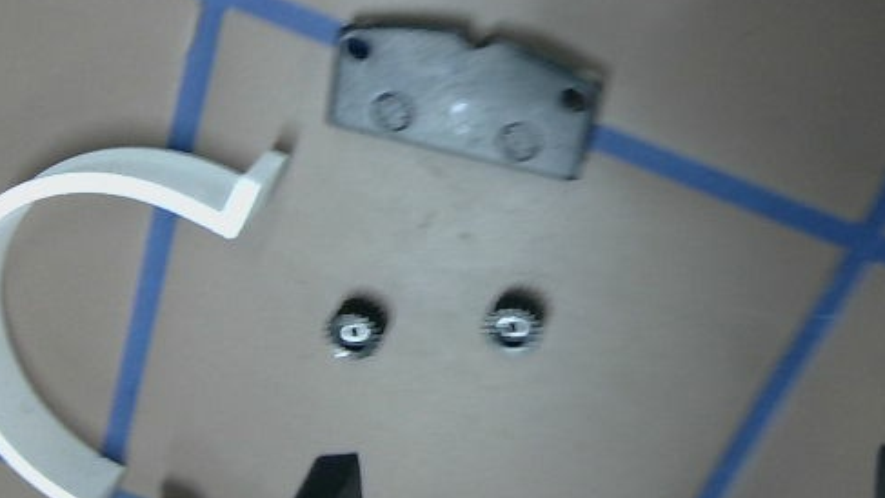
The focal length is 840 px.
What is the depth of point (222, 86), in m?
0.32
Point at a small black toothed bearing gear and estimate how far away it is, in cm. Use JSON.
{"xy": [355, 328], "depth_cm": 35.1}
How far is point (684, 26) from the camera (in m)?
0.31
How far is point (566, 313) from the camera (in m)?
0.35
